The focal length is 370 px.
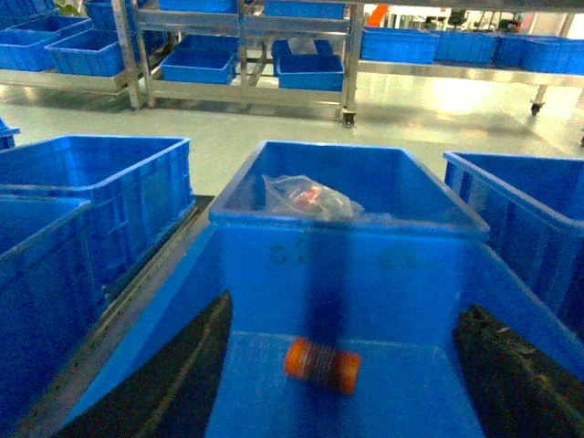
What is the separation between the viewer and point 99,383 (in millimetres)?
216

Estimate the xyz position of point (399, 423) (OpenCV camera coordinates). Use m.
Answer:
(0.105, 0.203, 0.378)

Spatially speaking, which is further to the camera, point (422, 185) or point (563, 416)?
point (422, 185)

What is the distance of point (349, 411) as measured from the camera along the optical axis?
388mm

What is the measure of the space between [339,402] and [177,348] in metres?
0.363

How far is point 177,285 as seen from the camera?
1.033 feet

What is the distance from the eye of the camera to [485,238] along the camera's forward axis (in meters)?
0.434

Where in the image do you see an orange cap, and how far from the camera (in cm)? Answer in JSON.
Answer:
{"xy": [321, 364], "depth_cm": 39.9}

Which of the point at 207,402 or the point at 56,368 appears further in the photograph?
the point at 56,368

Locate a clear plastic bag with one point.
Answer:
(306, 195)

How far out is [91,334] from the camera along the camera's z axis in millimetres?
480

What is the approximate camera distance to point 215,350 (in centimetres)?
8.7

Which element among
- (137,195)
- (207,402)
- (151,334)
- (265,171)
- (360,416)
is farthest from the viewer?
(265,171)

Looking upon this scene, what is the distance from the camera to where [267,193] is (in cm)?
67.3

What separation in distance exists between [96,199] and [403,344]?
45.9cm

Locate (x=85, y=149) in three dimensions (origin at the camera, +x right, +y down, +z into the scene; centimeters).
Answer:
(-52.2, -19.5, 89.5)

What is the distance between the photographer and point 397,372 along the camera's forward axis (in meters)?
0.437

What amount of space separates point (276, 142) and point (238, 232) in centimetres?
47.9

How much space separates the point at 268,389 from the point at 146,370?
36.6 centimetres
